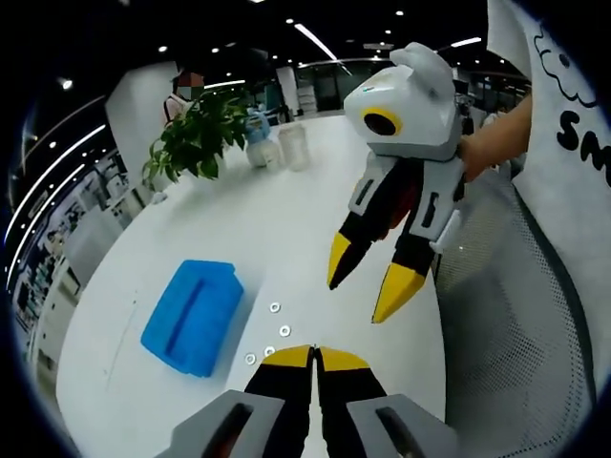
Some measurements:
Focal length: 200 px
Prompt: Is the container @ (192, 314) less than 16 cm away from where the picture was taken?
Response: Nope.

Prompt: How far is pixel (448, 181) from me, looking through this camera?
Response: 11.1 cm.

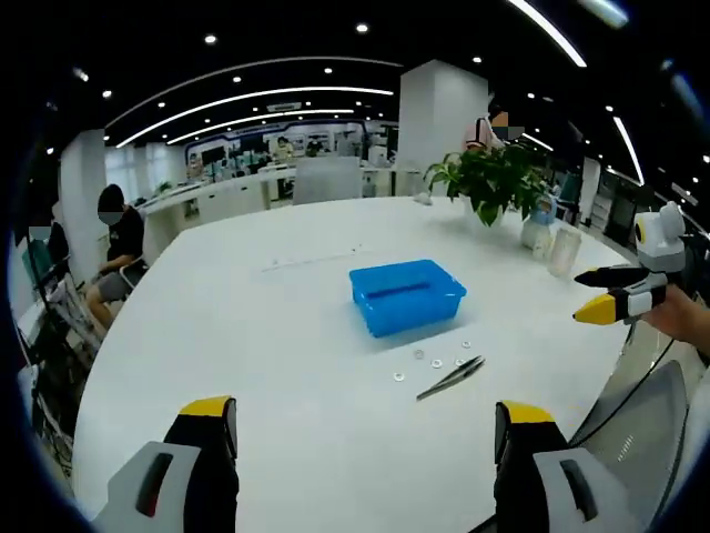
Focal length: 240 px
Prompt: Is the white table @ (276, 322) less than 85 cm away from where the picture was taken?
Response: Yep.

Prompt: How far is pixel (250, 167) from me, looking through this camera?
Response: 402.2 cm.

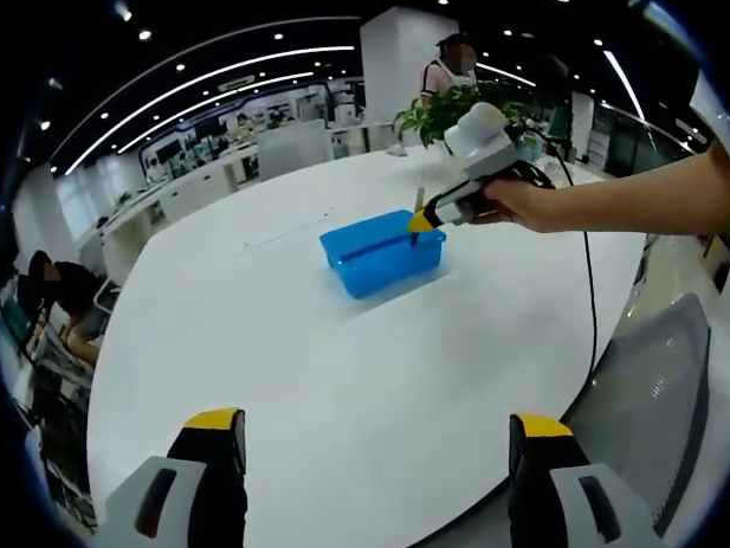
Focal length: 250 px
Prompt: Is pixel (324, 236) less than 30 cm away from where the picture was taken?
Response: Nope.

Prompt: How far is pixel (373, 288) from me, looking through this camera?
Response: 35.5 cm.

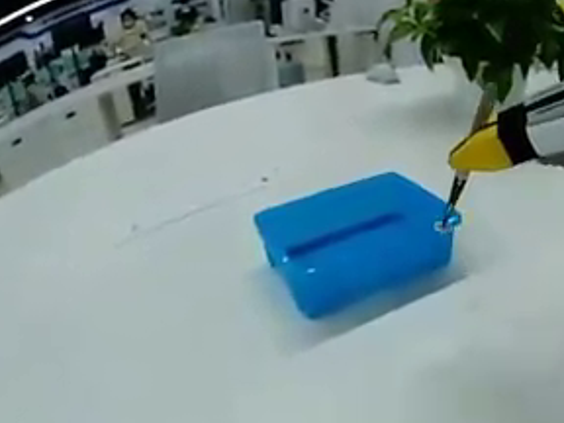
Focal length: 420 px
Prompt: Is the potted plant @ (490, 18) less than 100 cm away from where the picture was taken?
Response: Yep.

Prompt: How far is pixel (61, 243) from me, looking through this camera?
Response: 58.7 cm.

